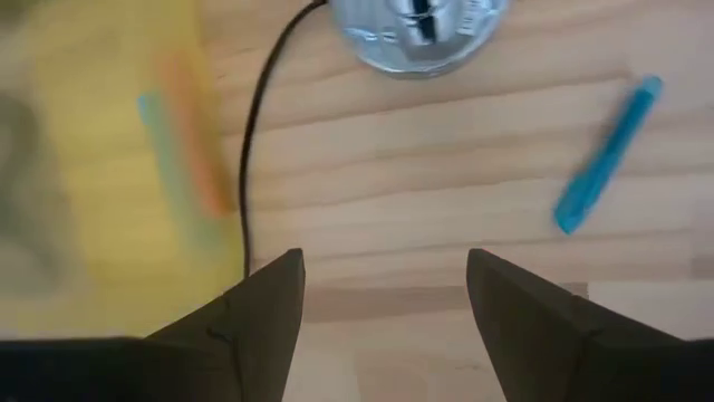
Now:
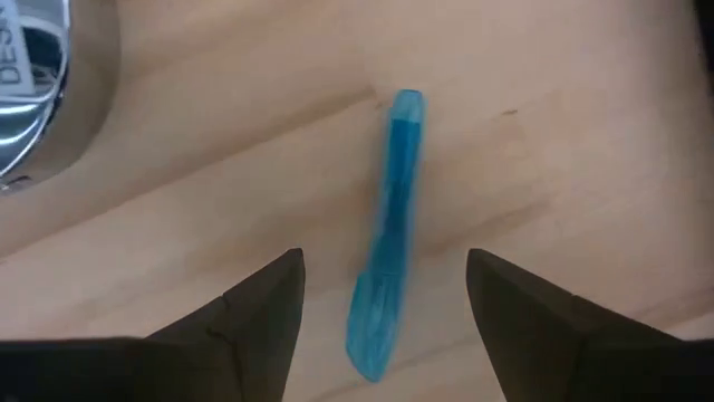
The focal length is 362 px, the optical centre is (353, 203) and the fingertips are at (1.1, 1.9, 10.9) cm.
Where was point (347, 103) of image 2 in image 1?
[605, 78]
